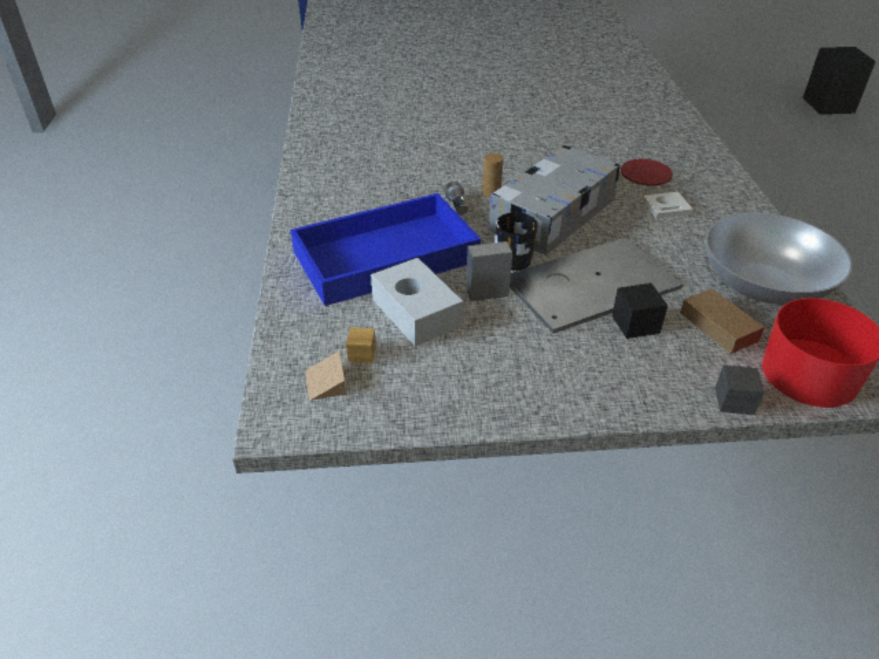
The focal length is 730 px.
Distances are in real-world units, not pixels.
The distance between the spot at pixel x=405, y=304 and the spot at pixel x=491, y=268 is 13.1 cm.
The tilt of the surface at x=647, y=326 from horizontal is 90 deg.
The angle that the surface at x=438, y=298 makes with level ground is 0 deg.
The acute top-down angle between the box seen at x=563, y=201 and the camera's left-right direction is 51 deg.
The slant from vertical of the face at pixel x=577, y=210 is 0 deg.
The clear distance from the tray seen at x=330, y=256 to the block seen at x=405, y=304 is 0.6 cm.
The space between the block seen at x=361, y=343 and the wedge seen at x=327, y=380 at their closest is 1.0 cm.
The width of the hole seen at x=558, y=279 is 3.2 cm.
